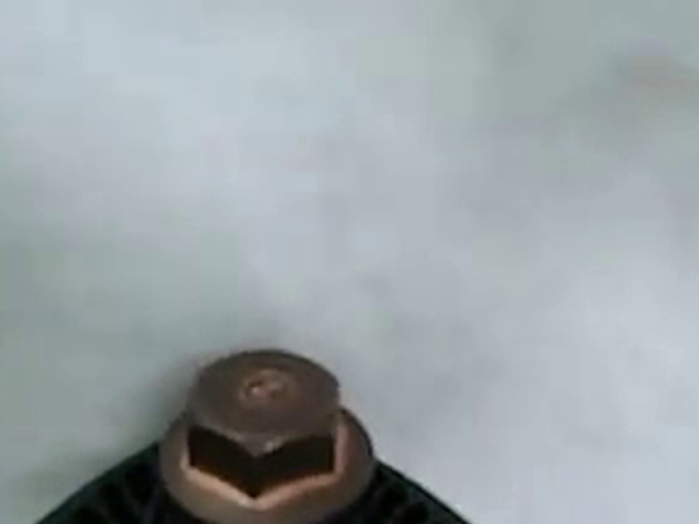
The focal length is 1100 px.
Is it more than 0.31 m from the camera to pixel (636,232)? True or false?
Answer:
false
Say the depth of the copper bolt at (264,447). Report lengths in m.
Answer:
0.110 m
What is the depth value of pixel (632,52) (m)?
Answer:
0.128 m
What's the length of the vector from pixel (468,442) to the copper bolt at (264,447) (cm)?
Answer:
4.6 cm
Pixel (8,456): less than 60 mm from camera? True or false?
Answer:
false
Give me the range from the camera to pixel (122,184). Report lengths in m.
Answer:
0.125 m
